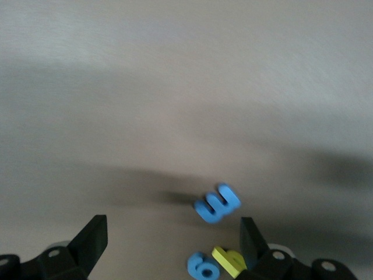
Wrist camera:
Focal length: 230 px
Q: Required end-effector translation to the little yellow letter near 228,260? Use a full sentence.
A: Relative to the gripper's fingertips, the little yellow letter near 228,260 is positioned 4.7 cm right, 5.0 cm down and 3.8 cm forward.
